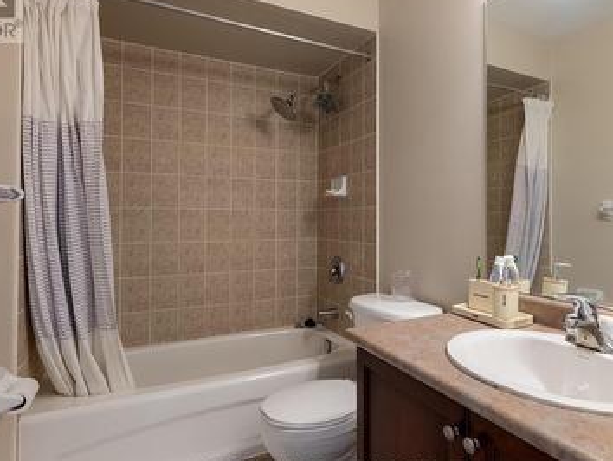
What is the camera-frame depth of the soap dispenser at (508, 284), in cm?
120.1
